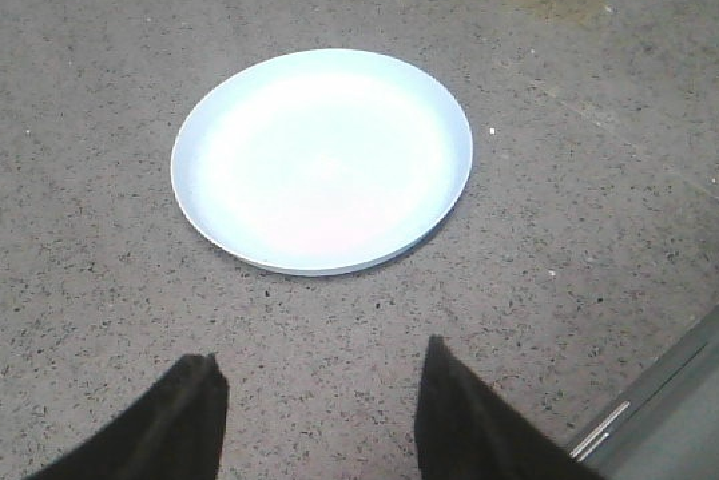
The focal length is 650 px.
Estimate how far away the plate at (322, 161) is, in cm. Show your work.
Real size ≈ 18.0 cm
Opposite edges: (171, 162), (471, 162)
Apparent size = 471 − 171 = 300 px
Distance from the camera = focal length × real size ÷ apparent size = 650 × 18.0 ÷ 300 = 39.0 cm
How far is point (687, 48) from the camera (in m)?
0.450
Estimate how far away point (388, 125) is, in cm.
42.7
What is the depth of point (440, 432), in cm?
11.1
